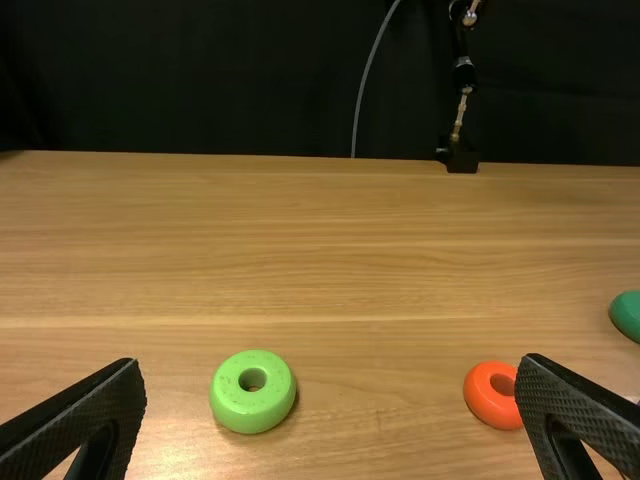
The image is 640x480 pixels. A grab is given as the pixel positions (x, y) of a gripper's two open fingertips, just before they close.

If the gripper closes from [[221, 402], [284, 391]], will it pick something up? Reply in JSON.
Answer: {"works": false, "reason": "too_narrow"}

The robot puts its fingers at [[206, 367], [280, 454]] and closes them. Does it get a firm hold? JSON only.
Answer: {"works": true}

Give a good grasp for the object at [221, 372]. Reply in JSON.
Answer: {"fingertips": [[192, 404], [311, 389]]}

